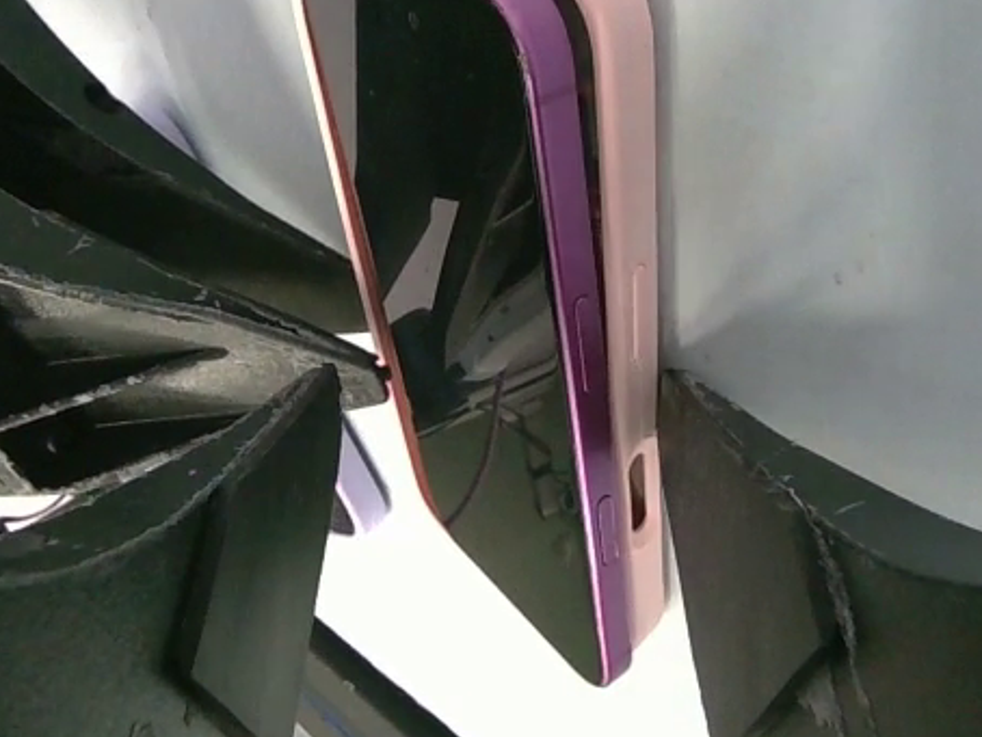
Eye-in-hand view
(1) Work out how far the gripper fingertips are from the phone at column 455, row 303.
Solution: The phone at column 455, row 303 is 1.6 cm away.
